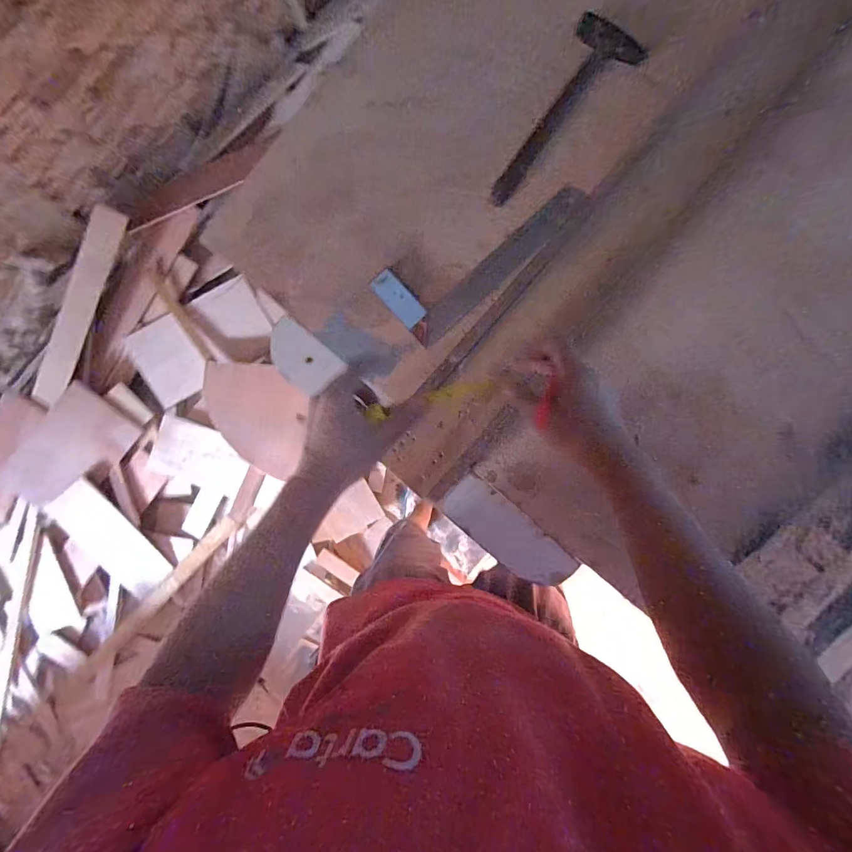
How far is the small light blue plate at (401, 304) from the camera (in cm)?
58.2
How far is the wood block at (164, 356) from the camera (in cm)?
134.0
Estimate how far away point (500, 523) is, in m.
0.573
